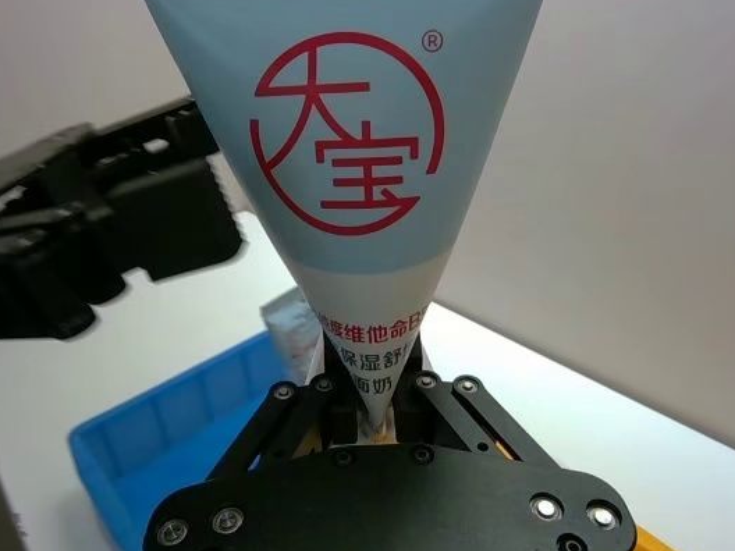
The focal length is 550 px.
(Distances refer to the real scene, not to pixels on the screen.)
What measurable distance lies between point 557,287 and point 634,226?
0.108 meters

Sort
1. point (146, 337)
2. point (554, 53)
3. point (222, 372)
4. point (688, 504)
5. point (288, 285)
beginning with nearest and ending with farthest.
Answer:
point (688, 504), point (554, 53), point (222, 372), point (146, 337), point (288, 285)

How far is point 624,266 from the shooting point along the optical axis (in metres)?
0.518

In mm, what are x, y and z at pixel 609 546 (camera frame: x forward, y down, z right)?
(102, 50, 45)

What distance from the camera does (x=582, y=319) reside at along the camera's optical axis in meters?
0.574

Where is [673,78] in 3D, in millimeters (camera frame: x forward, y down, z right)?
(430, -153, 237)

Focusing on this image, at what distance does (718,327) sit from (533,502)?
452 mm

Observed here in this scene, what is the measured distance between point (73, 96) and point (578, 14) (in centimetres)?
67.2

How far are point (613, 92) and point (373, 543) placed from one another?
465mm

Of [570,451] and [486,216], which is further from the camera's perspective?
[486,216]

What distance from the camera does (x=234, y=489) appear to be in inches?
4.47

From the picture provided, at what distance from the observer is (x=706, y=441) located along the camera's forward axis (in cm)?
50.4

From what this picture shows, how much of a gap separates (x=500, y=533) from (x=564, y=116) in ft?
1.547

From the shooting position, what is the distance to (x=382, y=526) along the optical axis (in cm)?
10.5

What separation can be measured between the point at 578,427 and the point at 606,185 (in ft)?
0.747

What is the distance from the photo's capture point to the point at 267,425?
0.143m

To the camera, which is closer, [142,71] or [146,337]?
[146,337]

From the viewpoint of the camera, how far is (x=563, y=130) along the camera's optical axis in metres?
0.511

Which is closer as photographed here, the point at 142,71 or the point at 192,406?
the point at 192,406

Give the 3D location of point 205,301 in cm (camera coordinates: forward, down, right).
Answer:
(74.6, 3.5, -22.3)

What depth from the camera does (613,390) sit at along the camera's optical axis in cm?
56.7

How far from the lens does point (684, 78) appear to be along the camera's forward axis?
0.425 metres

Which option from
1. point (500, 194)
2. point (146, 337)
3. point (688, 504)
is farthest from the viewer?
point (146, 337)
